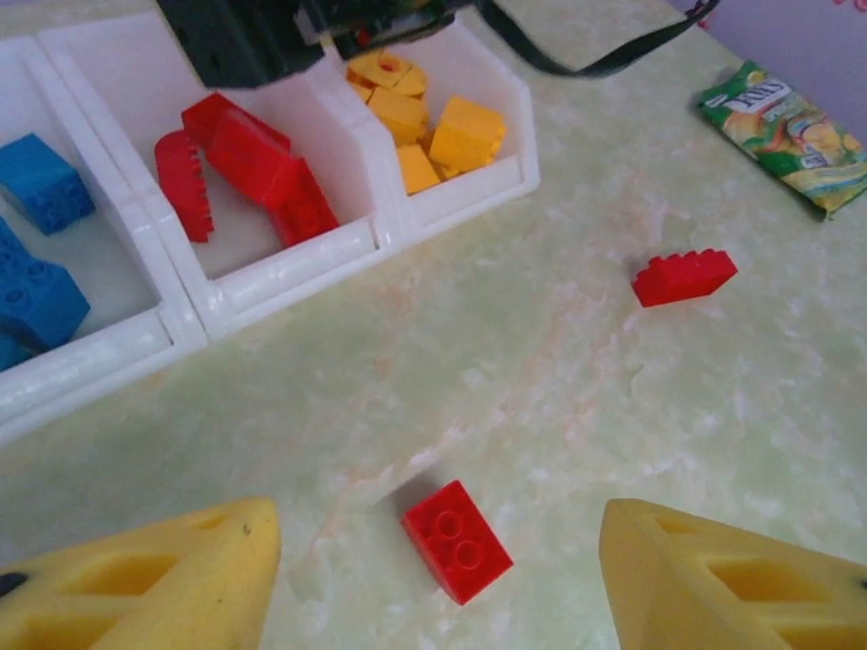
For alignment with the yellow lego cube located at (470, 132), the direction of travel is right.
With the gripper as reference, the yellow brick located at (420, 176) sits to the left.
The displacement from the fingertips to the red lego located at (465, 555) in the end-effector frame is zero inches to the right, six inches down and four inches forward.
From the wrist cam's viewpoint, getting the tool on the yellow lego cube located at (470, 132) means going up.
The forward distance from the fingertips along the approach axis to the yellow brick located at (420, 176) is eleven inches.
